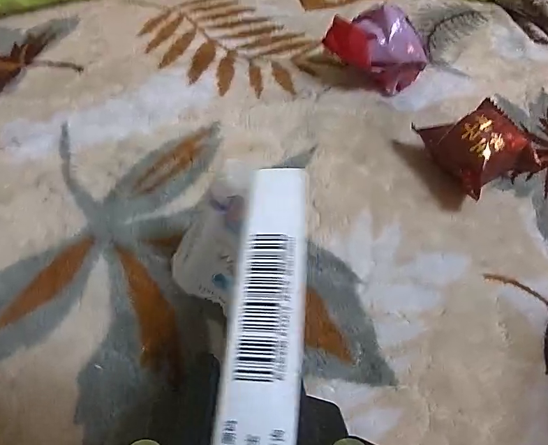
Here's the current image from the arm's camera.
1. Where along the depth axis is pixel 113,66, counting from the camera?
Looks like 22.0 centimeters.
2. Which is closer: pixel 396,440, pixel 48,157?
Looks like pixel 396,440.
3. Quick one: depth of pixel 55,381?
That's 11.1 centimeters.
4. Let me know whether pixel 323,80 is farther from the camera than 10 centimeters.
yes
